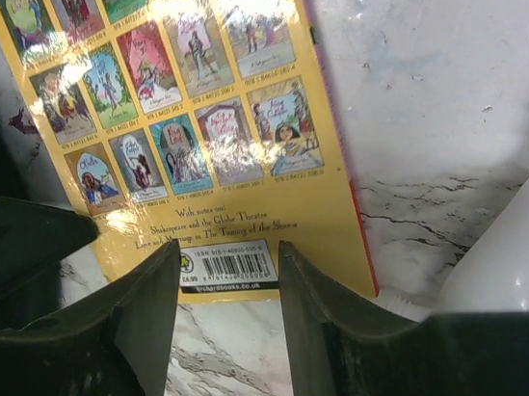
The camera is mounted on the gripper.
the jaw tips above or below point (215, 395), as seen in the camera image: Above.
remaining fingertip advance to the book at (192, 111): 4.0 cm.
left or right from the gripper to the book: Left.
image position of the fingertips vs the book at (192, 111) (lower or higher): Lower.
